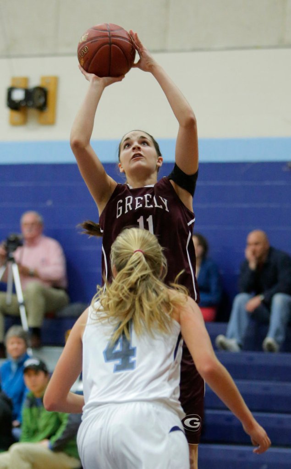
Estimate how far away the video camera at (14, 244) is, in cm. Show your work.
Endpoints: (13, 234), (13, 253)
Real size ≈ 22.2 cm
Size in the image = 253 - 234 = 19 px
Focal length ≈ 1420 px
Distance from the camera = focal length × real size / size in the image = 1420 × 22.2 / 19 = 1659.2 cm
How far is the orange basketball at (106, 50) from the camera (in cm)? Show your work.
Endpoints: (77, 50), (136, 50)
Real size ≈ 30.8 cm
Size in the image = 136 - 77 = 59 px
Distance from the camera = focal length × real size / size in the image = 1420 × 30.8 / 59 = 741.3 cm
